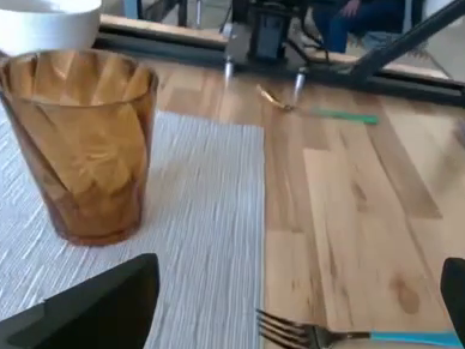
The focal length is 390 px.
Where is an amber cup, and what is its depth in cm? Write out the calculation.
Position in the image: (77, 94)
Edges: (75, 50), (75, 242)
Apparent size = 242 - 50 = 192 px
Actual size ~ 13.1 cm
Distance = focal length * actual size / apparent size = 390 * 13.1 / 192 = 26.6 cm
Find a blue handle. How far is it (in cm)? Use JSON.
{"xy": [436, 338], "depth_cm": 26.4}
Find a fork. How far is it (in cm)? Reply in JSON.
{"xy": [307, 338], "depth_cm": 24.6}
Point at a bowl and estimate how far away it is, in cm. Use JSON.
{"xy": [29, 20], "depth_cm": 43.0}
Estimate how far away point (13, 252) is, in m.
0.259
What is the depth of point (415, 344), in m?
0.259
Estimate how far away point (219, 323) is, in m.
0.245
